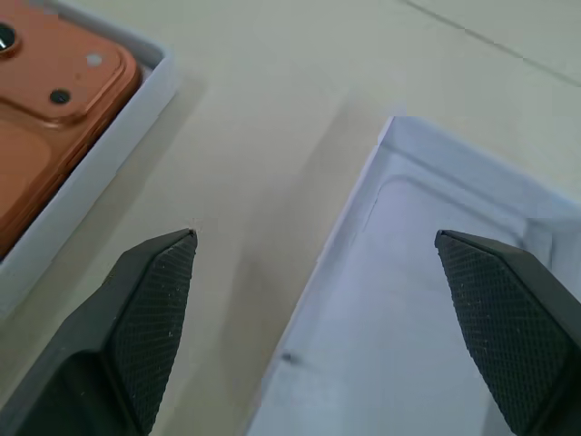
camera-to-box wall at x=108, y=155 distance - 133 millimeters
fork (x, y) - Not visible
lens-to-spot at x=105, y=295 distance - 64 millimeters
